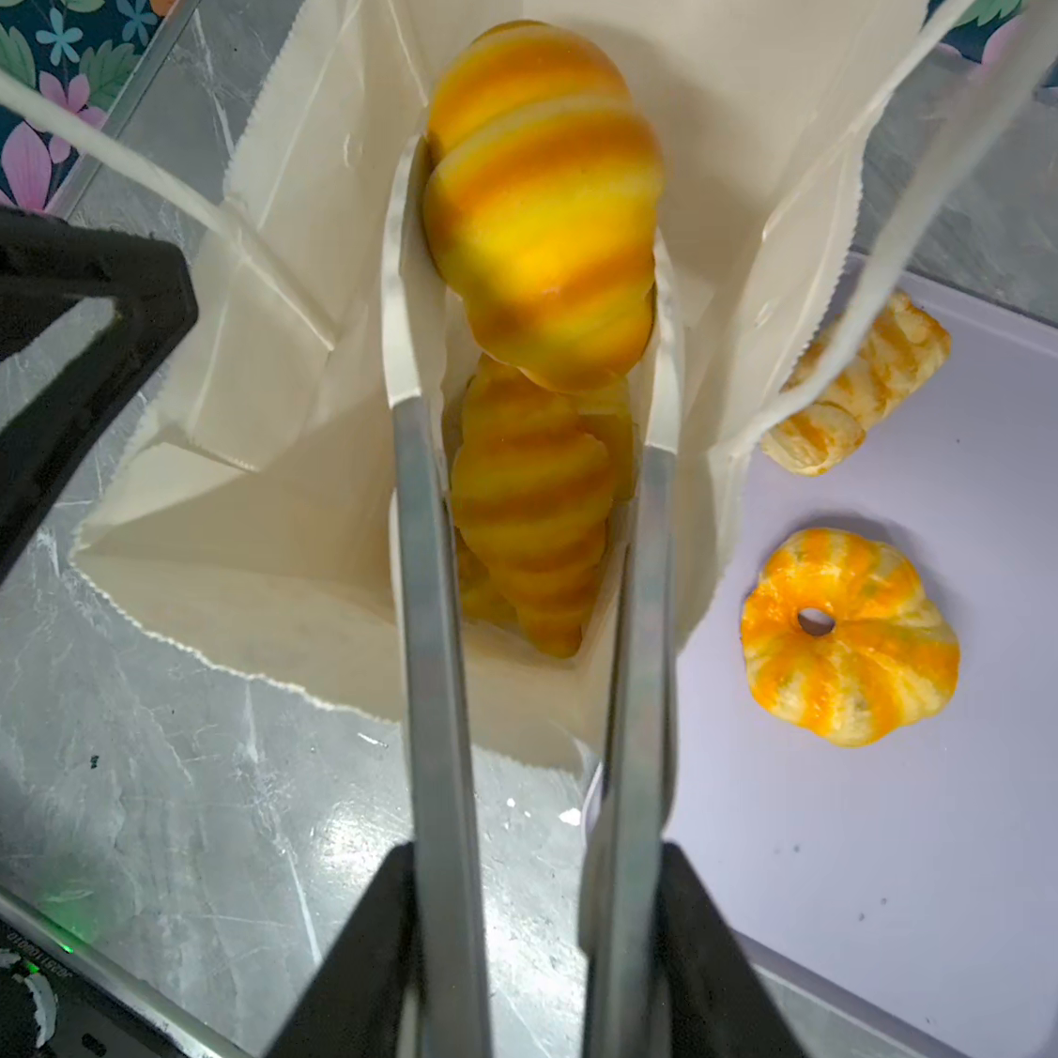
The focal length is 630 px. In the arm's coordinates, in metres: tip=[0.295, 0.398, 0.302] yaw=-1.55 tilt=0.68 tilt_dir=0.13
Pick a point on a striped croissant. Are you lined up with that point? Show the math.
Striped croissant: pixel (905, 351)
Going straight down, the gripper lands at: (524, 874)
Error right in the picture ≈ 0.187 m
Error up in the picture ≈ 0.182 m
Picture right, in the arm's axes = (cos(yaw), sin(yaw)) = (cos(-1.55), sin(-1.55)) = (0.021, -1.000)
Picture up, in the arm's axes = (-sin(yaw), cos(yaw)) = (1.000, 0.021)
Move = error right * picture right + error up * picture up = 0.187 * (0.021, -1.000) + 0.182 * (1.000, 0.021) = (0.186, -0.183) m
Goal = tip + move = (0.295, 0.398) + (0.186, -0.183) = (0.481, 0.215) m
Length of the move = sqrt(0.186^2 + (-0.183)^2) = 0.261 m
Lined up (within 0.02 m)? 0.261 >= 0.02, so no
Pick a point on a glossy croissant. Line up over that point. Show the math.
Glossy croissant: pixel (548, 163)
Going straight down, the gripper lands at: (524, 874)
Error right in the picture ≈ 0.004 m
Error up in the picture ≈ 0.128 m
Picture right, in the arm's axes = (cos(yaw), sin(yaw)) = (cos(-1.55), sin(-1.55)) = (0.021, -1.000)
Picture up, in the arm's axes = (-sin(yaw), cos(yaw)) = (1.000, 0.021)
Move = error right * picture right + error up * picture up = 0.004 * (0.021, -1.000) + 0.128 * (1.000, 0.021) = (0.128, -0.001) m
Goal = tip + move = (0.295, 0.398) + (0.128, -0.001) = (0.423, 0.397) m
Length of the move = sqrt(0.128^2 + (-0.001)^2) = 0.128 m
Lined up to begin with (within 0.02 m)? 0.128 >= 0.02, so no
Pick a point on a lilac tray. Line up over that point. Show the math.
Lilac tray: pixel (912, 871)
Going straight down, the gripper lands at: (524, 874)
Error right in the picture ≈ 0.183 m
Error up in the picture ≈ -0.080 m
Picture right, in the arm's axes = (cos(yaw), sin(yaw)) = (cos(-1.55), sin(-1.55)) = (0.021, -1.000)
Picture up, in the arm's axes = (-sin(yaw), cos(yaw)) = (1.000, 0.021)
Move = error right * picture right + error up * picture up = 0.183 * (0.021, -1.000) + (-0.080) * (1.000, 0.021) = (-0.076, -0.185) m
Goal = tip + move = (0.295, 0.398) + (-0.076, -0.185) = (0.219, 0.213) m
Length of the move = sqrt((-0.076)^2 + (-0.185)^2) = 0.200 m
Lined up to begin with (within 0.02 m)? 0.200 >= 0.02, so no
